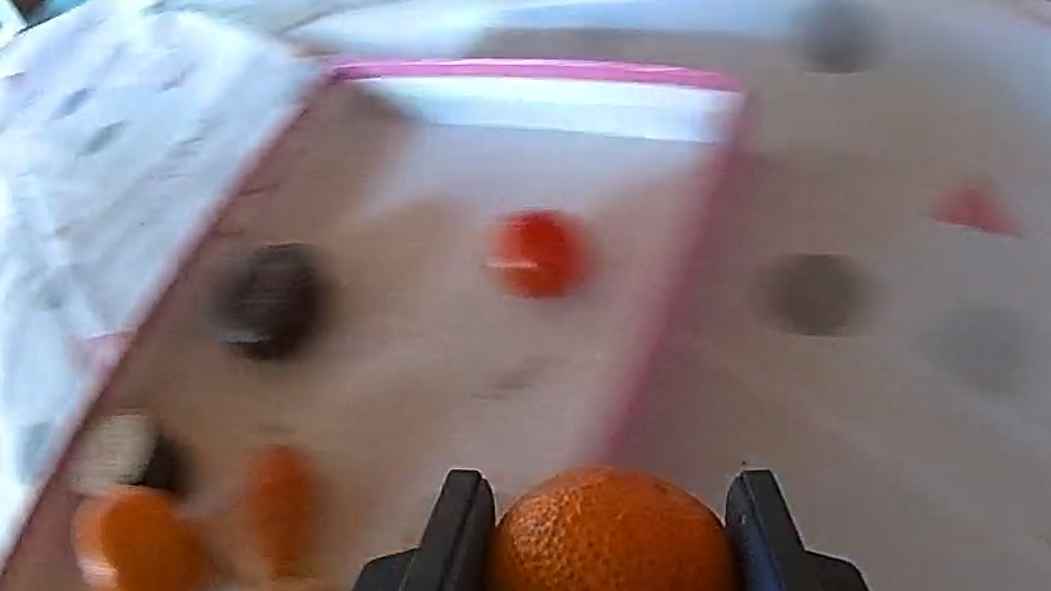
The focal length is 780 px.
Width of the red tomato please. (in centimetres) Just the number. 3.0
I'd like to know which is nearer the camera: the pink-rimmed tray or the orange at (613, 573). orange
